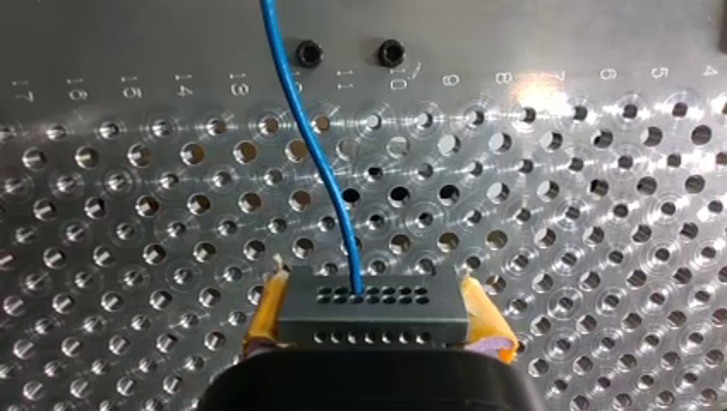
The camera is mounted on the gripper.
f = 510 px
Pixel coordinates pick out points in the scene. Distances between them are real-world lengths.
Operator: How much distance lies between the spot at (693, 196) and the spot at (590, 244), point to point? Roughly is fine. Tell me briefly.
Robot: ~2 inches
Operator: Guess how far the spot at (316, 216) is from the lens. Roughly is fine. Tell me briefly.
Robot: Somewhere near 8 inches.
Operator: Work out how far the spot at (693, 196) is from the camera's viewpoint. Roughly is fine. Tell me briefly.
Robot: That's 8 inches.
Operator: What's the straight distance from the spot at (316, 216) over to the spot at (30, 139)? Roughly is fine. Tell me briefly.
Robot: Just about 4 inches.
